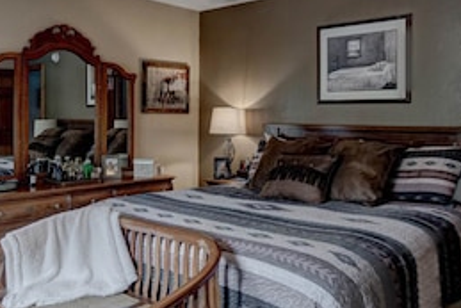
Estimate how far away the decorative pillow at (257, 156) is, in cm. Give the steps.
Edges: (269, 136), (247, 183)
Actual size: about 42.0 cm
Apparent size = sqrt((269 - 247)^2 + (183 - 136)^2) = 52 px
Focal length: about 500 px
Distance from the camera = focal length * actual size / apparent size = 500 * 42.0 / 52 = 403.8 cm
